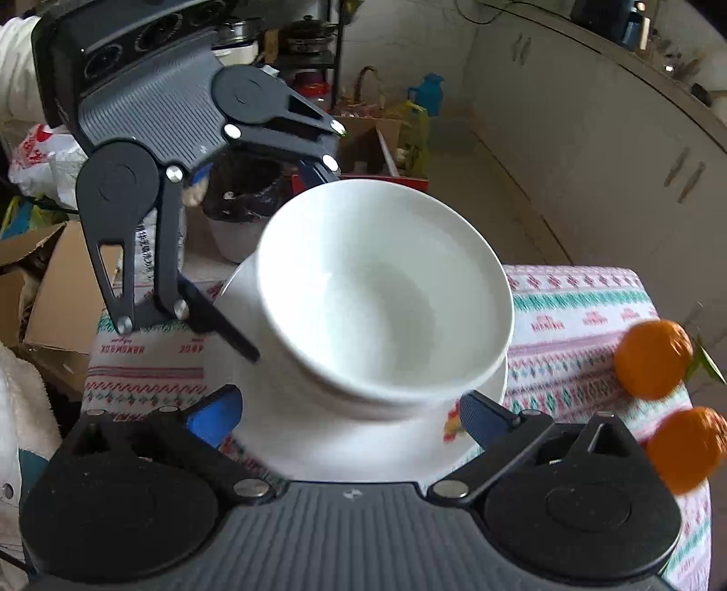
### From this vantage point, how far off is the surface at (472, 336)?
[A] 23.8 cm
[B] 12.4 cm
[B]

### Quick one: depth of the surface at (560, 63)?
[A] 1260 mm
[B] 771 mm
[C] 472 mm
[B]

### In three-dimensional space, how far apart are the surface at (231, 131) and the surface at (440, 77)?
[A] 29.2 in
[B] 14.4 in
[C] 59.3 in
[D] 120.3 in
[C]

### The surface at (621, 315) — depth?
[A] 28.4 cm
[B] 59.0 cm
[A]

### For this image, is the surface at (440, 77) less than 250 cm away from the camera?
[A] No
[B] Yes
[B]

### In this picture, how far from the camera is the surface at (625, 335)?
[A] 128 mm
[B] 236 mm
[B]

